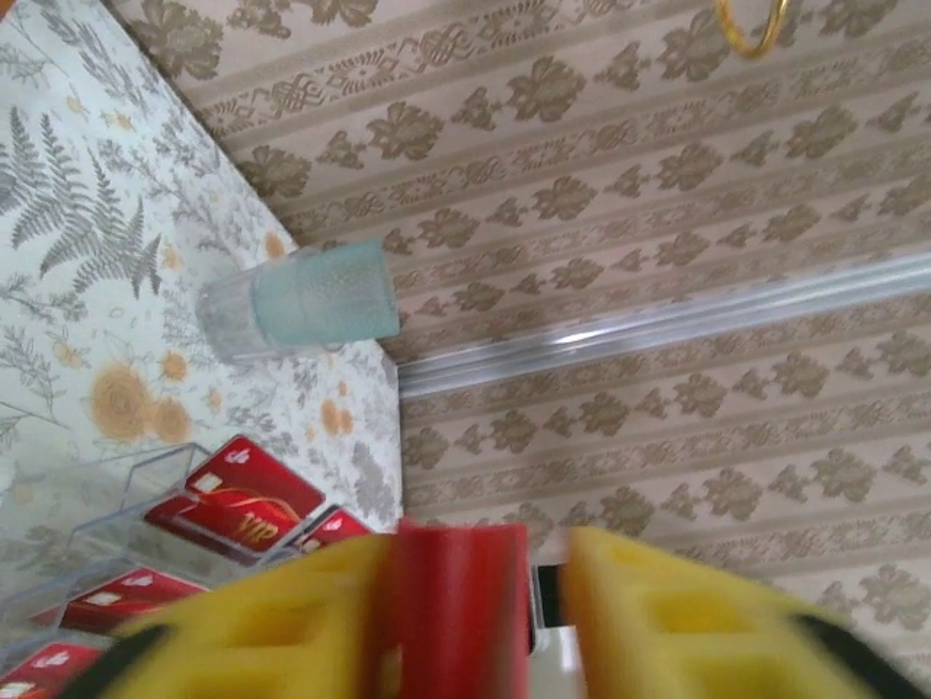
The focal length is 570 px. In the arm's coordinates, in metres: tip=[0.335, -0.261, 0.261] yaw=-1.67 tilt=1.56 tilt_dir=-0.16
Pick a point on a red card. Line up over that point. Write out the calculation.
Red card: pixel (143, 590)
Spot straight below the gripper: (481, 558)
Gap right in the picture ≈ 0.091 m, ignoring height (the point only appears left of the landing spot because of the viewpoint)
Gap up in the picture ≈ 0.096 m, ignoring height (the point only appears below the landing spot because of the viewpoint)
Picture right, in the arm's axes = (cos(yaw), sin(yaw)) = (cos(-1.67), sin(-1.67)) = (-0.099, -0.995)
Picture up, in the arm's axes = (-sin(yaw), cos(yaw)) = (0.995, -0.099)
Move = gap right · picture right + gap up · picture up = 0.091 · (-0.099, -0.995) + 0.096 · (0.995, -0.099) = (0.087, -0.100) m
Target = tip + move = (0.335, -0.261) + (0.087, -0.100) = (0.422, -0.361) m
Length of the move = √(0.087² + (-0.100)²) = 0.133 m
Lined up before moving (within 0.02 m)? 0.133 ≥ 0.02, so no
